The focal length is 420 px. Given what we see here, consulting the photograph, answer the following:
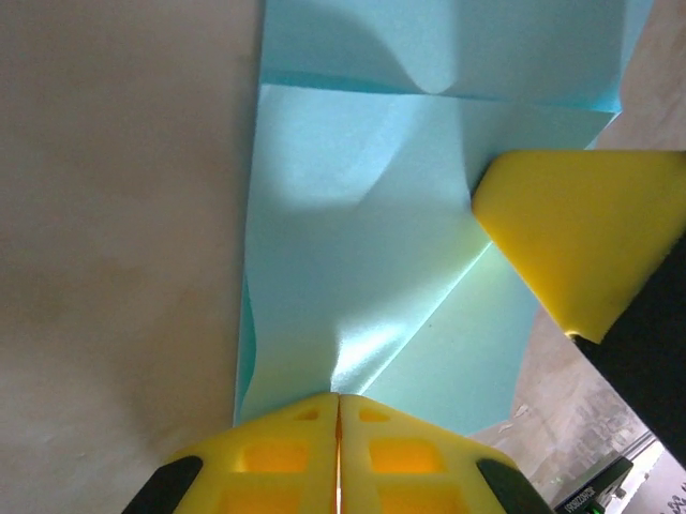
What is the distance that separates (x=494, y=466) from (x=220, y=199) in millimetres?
56

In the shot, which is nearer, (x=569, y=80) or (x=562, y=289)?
(x=562, y=289)

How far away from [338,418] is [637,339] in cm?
5.1

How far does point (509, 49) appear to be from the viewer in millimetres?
80

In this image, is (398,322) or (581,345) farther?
(398,322)

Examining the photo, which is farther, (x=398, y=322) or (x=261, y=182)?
(x=398, y=322)

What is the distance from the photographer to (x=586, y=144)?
10.7 cm

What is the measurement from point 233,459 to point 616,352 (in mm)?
62

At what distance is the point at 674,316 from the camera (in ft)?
0.201

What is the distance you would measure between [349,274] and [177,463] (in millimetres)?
43

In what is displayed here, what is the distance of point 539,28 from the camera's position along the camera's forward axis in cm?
8.2

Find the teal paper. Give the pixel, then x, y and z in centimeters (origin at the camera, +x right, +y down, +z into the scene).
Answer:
(355, 213), at (0.3, -0.8, 7.6)

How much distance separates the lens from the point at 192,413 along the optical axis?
0.076m

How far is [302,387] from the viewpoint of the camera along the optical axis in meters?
0.089

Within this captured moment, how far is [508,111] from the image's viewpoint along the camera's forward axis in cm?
8.7

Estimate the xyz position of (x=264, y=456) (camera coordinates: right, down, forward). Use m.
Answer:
(-0.012, 0.033, 0.072)

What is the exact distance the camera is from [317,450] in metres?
0.066

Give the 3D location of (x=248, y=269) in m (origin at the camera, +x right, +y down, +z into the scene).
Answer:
(-0.014, 0.001, 0.069)
